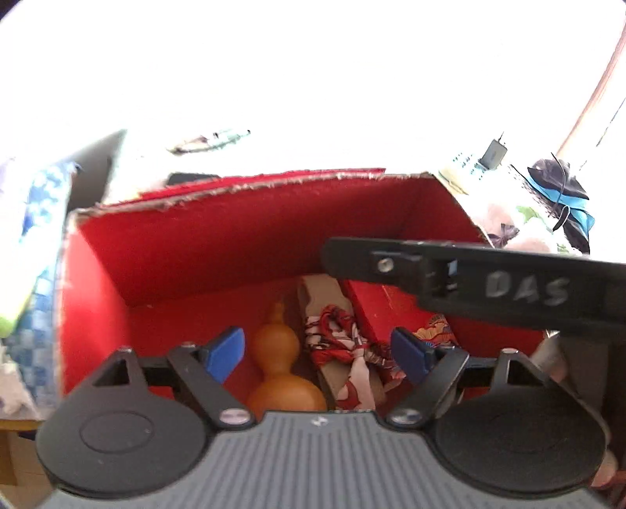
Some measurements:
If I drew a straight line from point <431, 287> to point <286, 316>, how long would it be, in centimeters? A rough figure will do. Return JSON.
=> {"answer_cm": 22}
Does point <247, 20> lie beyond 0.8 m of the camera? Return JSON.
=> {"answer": false}
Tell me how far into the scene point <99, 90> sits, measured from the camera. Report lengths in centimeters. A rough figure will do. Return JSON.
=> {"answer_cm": 34}
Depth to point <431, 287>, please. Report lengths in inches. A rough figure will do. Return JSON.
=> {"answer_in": 4}
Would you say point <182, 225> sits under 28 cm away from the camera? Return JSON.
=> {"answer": true}
